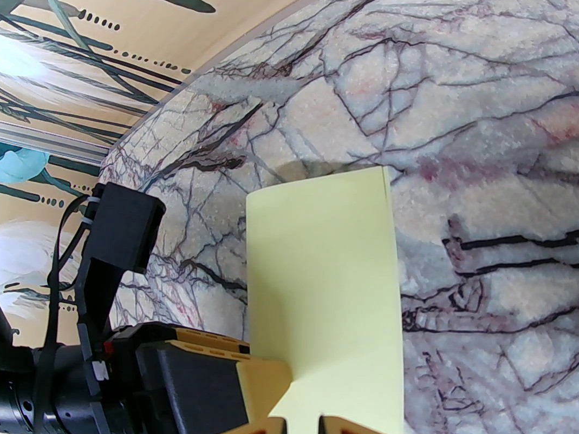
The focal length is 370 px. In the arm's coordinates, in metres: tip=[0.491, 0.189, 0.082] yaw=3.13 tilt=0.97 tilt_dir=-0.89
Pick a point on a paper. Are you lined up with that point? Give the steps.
Paper: pixel (324, 283)
Going straight down, the gripper lands at: (434, 358)
Gap right in the image: about -0.060 m
Gap up in the image: about 0.037 m
Image right, in the arm's axes = (cos(yaw), sin(yaw)) = (cos(3.13), sin(3.13)) = (-1.000, 0.012)
Image up, in the arm's axes = (-sin(yaw), cos(yaw)) = (-0.012, -1.000)
Move = gap right * image right + gap up * image up = -0.060 * (-1.000, 0.012) + 0.037 * (-0.012, -1.000) = (0.060, -0.038) m
Goal = tip + move = (0.491, 0.189) + (0.060, -0.038) = (0.551, 0.151) m
Distance to move = sqrt(0.060^2 + (-0.038)^2) = 0.071 m
Lined up (within 0.02 m)? 0.071 >= 0.02, so no
